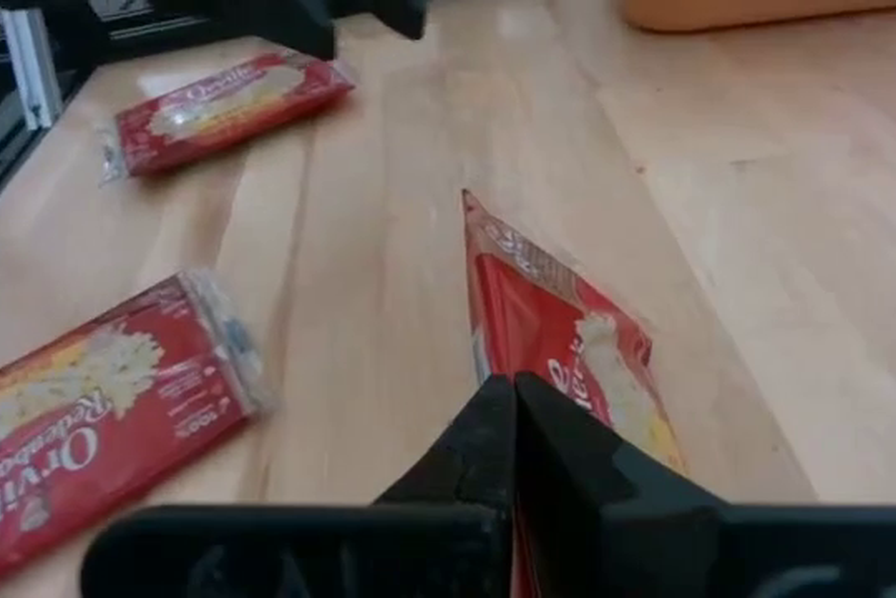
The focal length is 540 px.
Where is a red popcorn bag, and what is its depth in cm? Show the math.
Location: (189, 123)
Endpoints: (105, 156), (341, 63)
Size in pixels = √((341 - 105)² + (156 - 63)²) = 254 px
True size ≈ 17.7 cm
Distance = focal length × true size / size in pixels = 540 × 17.7 / 254 = 37.6 cm
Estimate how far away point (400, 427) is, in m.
0.205
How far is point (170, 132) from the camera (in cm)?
35.5
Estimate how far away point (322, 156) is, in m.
0.338
